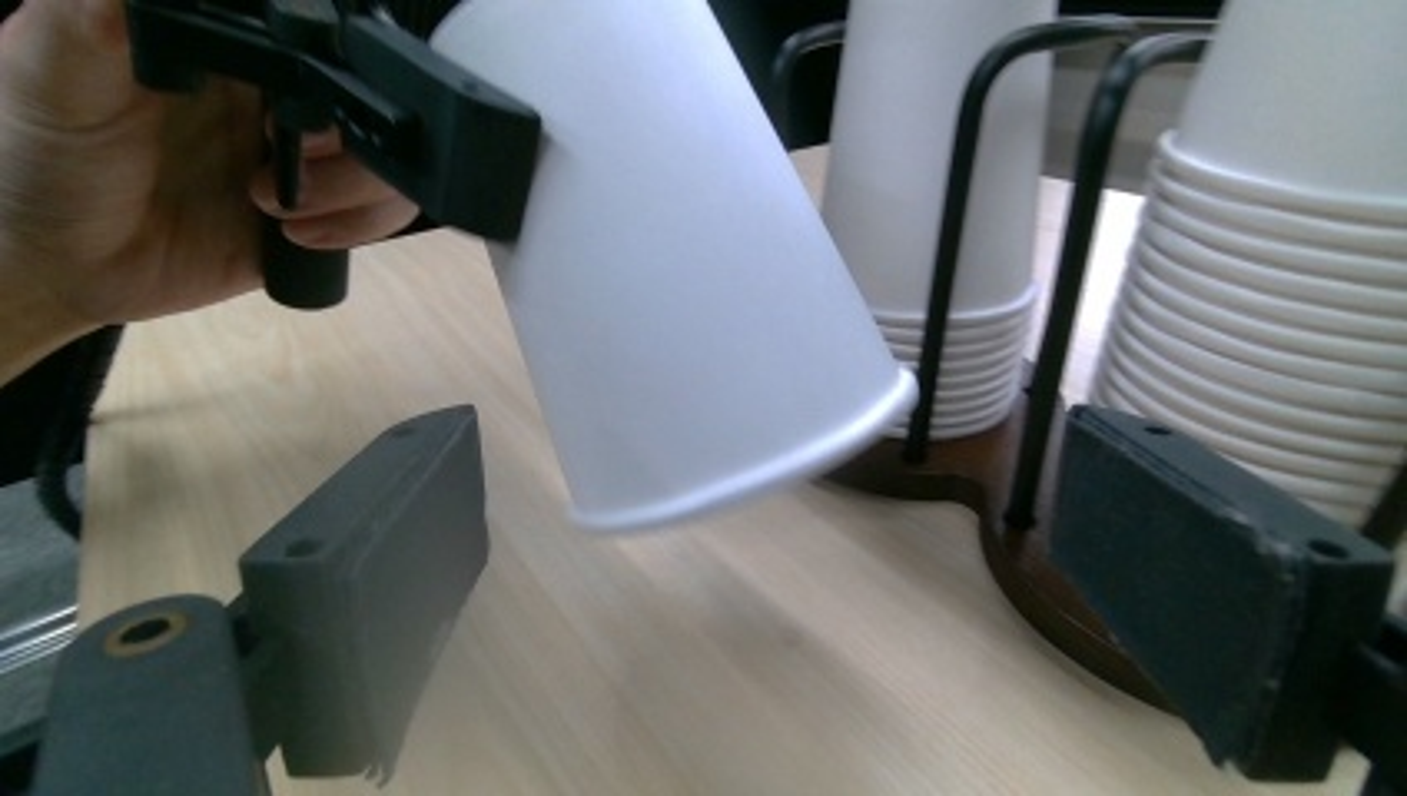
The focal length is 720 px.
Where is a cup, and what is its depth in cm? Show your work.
Location: (721, 379)
Edge pixels: (503, 284), (800, 189)
Span in the image = √((800 - 503)² + (284 - 189)²) = 312 px
True span ≈ 5.3 cm
Distance = focal length · true span / span in the image = 720 · 5.3 / 312 = 12.2 cm
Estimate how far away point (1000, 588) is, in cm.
19.4
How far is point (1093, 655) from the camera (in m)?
0.168
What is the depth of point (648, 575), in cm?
20.5
